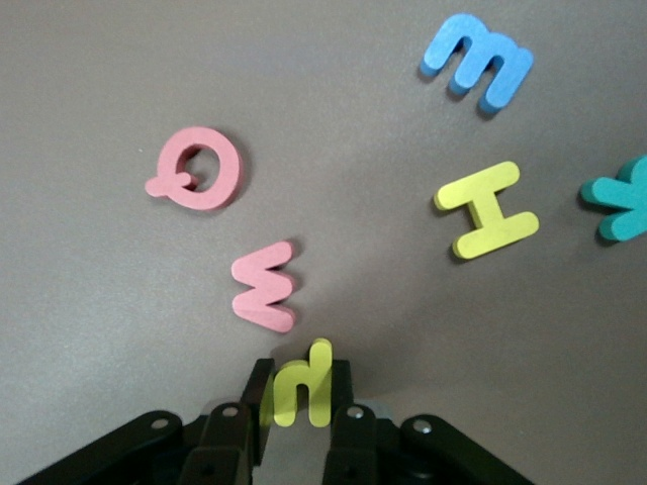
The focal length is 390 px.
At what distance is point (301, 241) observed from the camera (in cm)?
15.9

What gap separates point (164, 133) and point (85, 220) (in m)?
0.050

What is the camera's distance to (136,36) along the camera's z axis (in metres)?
0.158

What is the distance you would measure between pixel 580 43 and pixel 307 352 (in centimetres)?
16.1

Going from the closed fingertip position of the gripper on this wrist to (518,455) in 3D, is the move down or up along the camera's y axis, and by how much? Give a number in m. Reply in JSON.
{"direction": "down", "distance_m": 0.023}

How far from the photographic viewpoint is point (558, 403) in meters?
0.157

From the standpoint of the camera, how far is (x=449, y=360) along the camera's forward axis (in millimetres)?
158

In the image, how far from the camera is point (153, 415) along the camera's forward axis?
0.361 feet

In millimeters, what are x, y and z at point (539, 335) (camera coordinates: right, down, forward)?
(85, 36, 156)

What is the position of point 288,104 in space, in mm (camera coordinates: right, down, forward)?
(-15, -57, 156)

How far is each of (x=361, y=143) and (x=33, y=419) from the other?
182mm

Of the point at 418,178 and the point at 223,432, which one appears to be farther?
the point at 418,178

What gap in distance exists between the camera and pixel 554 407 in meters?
0.157

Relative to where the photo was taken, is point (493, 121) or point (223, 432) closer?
point (223, 432)

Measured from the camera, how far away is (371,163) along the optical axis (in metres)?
0.156

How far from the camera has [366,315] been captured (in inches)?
6.26

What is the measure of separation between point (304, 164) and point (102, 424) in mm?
141

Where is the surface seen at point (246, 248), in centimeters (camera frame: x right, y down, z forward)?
(-3.3, 0.1, 16.0)

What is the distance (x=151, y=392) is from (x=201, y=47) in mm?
144

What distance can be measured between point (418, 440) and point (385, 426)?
0.017 m

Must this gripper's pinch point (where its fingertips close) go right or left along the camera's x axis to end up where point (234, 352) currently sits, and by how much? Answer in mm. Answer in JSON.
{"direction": "left", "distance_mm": 28}

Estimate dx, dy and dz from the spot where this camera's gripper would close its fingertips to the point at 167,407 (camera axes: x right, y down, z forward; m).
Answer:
(-0.057, 0.006, 0.001)

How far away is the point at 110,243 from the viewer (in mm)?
163

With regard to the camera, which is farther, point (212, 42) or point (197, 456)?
point (212, 42)

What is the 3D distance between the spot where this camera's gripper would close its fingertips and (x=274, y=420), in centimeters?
1.6
